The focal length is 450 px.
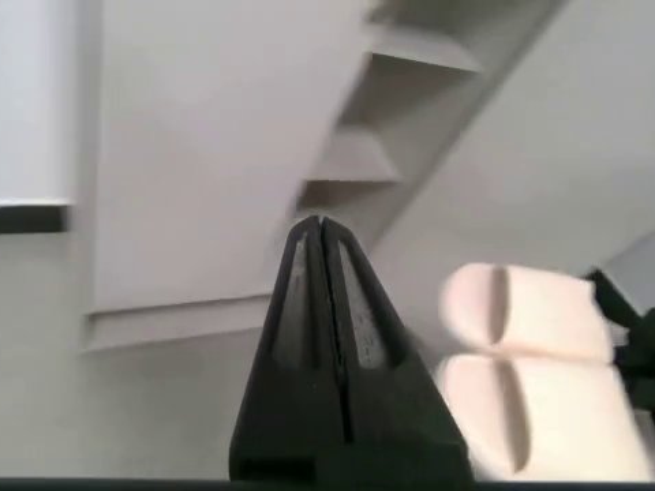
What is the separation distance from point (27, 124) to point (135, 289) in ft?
1.038

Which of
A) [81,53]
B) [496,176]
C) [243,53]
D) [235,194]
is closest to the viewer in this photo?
[81,53]

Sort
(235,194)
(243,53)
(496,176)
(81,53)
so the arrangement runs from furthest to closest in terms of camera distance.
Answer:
(496,176), (235,194), (243,53), (81,53)

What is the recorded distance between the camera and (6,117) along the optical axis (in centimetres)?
61.0

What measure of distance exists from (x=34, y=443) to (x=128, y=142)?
58.1 cm

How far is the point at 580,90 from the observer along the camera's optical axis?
59.8 cm

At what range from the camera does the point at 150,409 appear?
782mm

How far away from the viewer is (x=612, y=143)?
24.48 inches

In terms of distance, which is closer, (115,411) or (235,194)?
(235,194)

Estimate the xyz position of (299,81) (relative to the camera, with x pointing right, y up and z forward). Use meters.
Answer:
(-0.033, 0.179, 0.485)

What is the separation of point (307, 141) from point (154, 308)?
1.081 ft

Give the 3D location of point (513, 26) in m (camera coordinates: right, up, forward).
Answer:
(0.235, 0.279, 0.593)

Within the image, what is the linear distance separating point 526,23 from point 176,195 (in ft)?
1.590

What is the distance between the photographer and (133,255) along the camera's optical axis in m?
0.538

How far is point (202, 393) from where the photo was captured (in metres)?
0.843

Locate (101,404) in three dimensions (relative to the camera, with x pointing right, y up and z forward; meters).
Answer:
(-0.414, -0.291, 0.768)

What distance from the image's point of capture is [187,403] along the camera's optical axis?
81.6cm

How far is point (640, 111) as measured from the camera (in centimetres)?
59.4

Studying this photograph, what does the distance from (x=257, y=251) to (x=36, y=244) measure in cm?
50.8

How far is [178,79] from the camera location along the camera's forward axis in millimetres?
412

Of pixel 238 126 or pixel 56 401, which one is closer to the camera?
pixel 238 126

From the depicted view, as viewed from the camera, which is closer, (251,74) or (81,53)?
(81,53)

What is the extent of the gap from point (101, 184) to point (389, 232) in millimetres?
517
